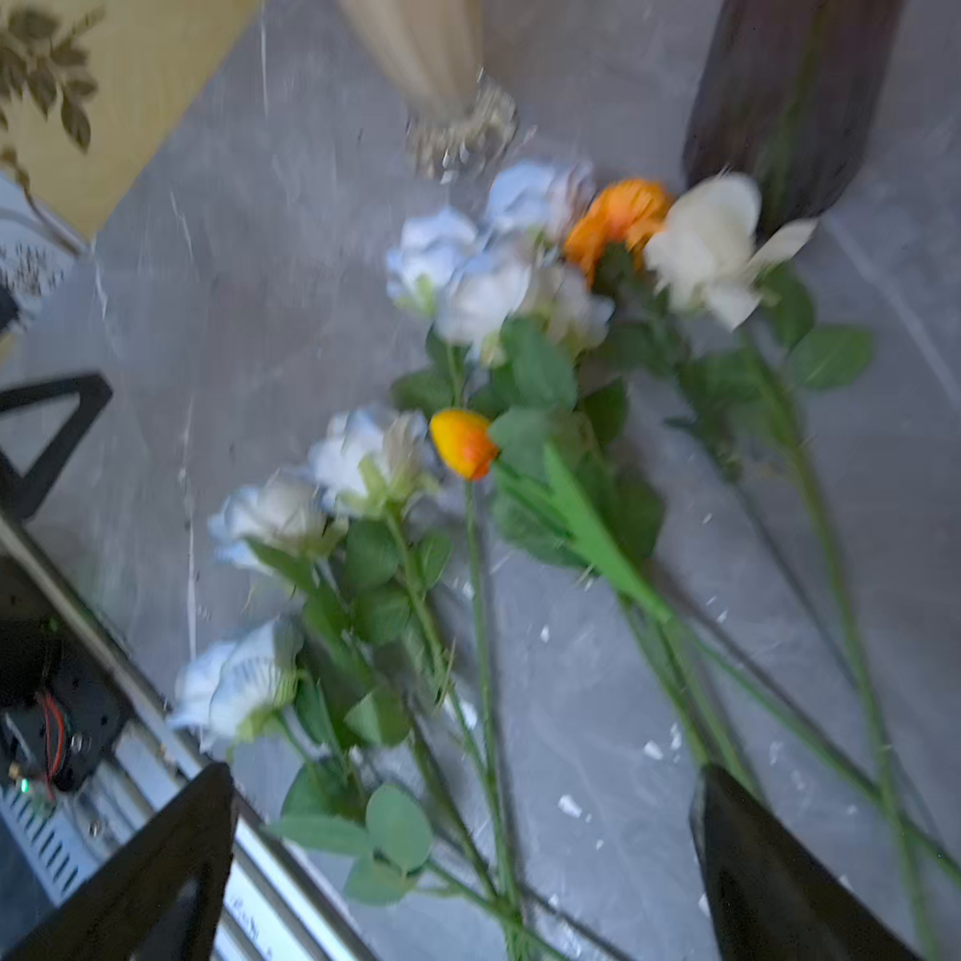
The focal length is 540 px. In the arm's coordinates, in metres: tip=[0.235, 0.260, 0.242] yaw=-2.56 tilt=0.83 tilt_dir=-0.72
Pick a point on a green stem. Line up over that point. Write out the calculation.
Green stem: at (466, 892)
Where the gripper would land: (572, 715)
Gap right in the picture ≈ -0.062 m
Gap up in the picture ≈ -0.086 m
Picture right, in the arm's axes = (cos(yaw), sin(yaw)) = (cos(-2.56), sin(-2.56)) = (-0.836, -0.549)
Picture up, in the arm's axes = (-sin(yaw), cos(yaw)) = (0.549, -0.836)
Move = gap right × picture right + gap up × picture up = -0.062 × (-0.836, -0.549) + (-0.086) × (0.549, -0.836) = (0.005, 0.106) m
New position = tip + move = (0.235, 0.260) + (0.005, 0.106) = (0.240, 0.366) m
Length of the move = √(0.005² + 0.106²) = 0.106 m
Lined up before moving (within 0.02 m)? 0.106 ≥ 0.02, so no
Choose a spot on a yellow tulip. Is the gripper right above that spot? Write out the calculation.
Yellow tulip: at (461, 438)
Where the gripper would land: (572, 715)
Gap right in the picture ≈ -0.053 m
Gap up in the picture ≈ 0.147 m
Picture right, in the arm's axes = (cos(yaw), sin(yaw)) = (cos(-2.56), sin(-2.56)) = (-0.836, -0.549)
Picture up, in the arm's axes = (-sin(yaw), cos(yaw)) = (0.549, -0.836)
Move = gap right × picture right + gap up × picture up = -0.053 × (-0.836, -0.549) + 0.147 × (0.549, -0.836) = (0.125, -0.094) m
New position = tip + move = (0.235, 0.260) + (0.125, -0.094) = (0.360, 0.166) m
Length of the move = √(0.125² + (-0.094)²) = 0.156 m
Lined up (within 0.02 m)? 0.156 ≥ 0.02, so no
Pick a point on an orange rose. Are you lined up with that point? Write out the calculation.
Orange rose: at (632, 205)
Where the gripper would land: (572, 715)
Gap right in the picture ≈ 0.056 m
Gap up in the picture ≈ 0.269 m
Picture right, in the arm's axes = (cos(yaw), sin(yaw)) = (cos(-2.56), sin(-2.56)) = (-0.836, -0.549)
Picture up, in the arm's axes = (-sin(yaw), cos(yaw)) = (0.549, -0.836)
Move = gap right × picture right + gap up × picture up = 0.056 × (-0.836, -0.549) + 0.269 × (0.549, -0.836) = (0.101, -0.256) m
New position = tip + move = (0.235, 0.260) + (0.101, -0.256) = (0.336, 0.004) m
Length of the move = √(0.101² + (-0.256)²) = 0.275 m
Lined up (within 0.02 m)? 0.275 ≥ 0.02, so no
